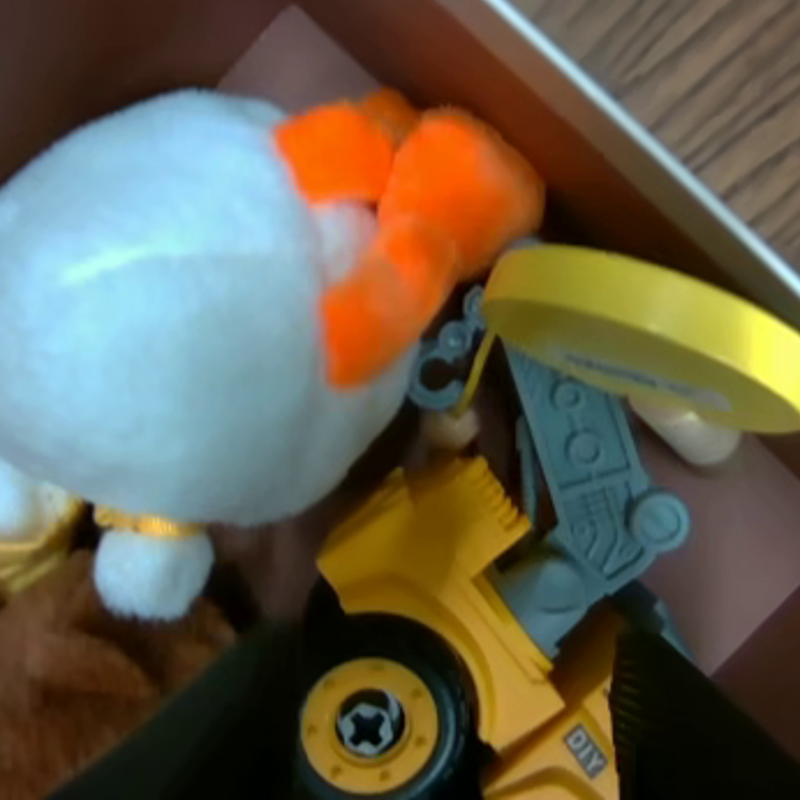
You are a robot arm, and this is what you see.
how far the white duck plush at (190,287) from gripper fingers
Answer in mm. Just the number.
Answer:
64
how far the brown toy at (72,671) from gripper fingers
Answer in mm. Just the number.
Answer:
73
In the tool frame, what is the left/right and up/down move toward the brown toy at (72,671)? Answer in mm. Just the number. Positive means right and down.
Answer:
-65, 27
